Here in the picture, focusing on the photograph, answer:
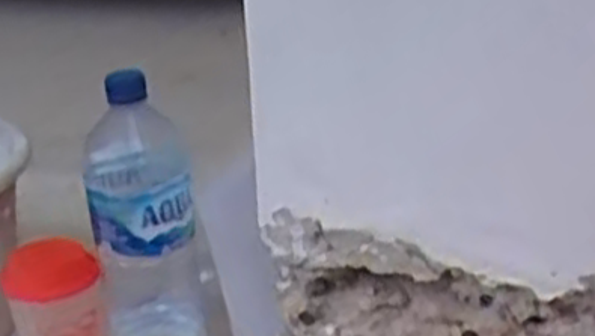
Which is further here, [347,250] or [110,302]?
[110,302]

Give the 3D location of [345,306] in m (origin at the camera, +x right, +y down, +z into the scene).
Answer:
(0.032, 0.091, 0.676)

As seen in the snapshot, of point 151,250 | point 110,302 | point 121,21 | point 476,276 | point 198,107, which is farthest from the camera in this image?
point 121,21

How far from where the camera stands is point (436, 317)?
66.0 centimetres

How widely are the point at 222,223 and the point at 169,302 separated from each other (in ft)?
0.328

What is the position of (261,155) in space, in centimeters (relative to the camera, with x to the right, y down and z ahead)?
(-2.3, -0.7, 64.4)

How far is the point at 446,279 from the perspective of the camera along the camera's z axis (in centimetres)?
64.9

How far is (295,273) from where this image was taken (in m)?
0.678

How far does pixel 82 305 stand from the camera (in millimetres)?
843

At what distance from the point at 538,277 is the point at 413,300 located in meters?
0.087

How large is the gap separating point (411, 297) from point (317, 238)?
2.90 inches

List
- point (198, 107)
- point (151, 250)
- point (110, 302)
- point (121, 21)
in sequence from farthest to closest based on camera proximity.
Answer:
point (121, 21), point (198, 107), point (110, 302), point (151, 250)

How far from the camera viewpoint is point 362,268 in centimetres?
65.4

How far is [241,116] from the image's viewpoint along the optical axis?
1537 mm

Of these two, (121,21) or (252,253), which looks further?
(121,21)

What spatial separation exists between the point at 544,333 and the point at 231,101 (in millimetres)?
930

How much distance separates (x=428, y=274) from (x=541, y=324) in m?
0.074

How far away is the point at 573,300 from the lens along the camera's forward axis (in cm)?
61.9

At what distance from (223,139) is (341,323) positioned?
856 millimetres

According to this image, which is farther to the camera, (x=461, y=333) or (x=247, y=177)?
(x=247, y=177)

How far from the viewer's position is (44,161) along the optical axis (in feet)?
4.726

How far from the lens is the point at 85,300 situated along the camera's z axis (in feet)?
2.764

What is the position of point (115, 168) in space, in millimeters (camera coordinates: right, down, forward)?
(-139, 0, 780)
